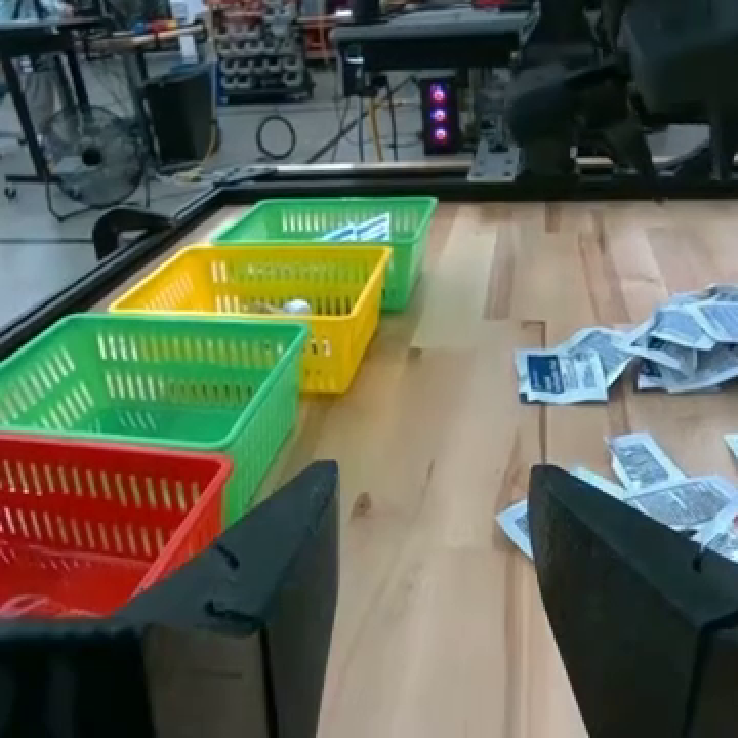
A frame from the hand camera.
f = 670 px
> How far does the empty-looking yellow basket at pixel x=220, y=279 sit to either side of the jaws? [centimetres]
left by 12.9
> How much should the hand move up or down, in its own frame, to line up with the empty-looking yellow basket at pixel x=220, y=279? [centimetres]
down by 4.6
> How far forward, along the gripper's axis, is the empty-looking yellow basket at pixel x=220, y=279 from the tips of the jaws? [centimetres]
38.7
